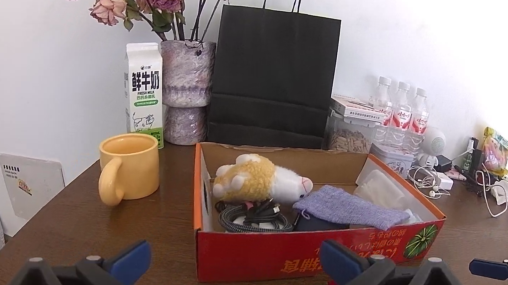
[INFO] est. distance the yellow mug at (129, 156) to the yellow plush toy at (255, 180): 0.179 metres
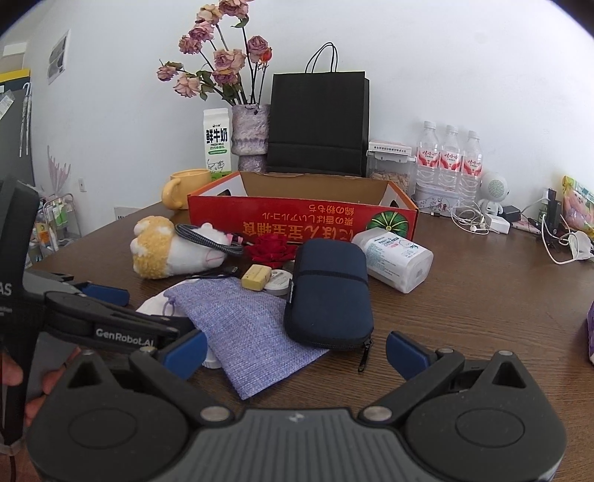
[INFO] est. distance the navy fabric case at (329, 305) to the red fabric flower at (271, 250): 0.122 metres
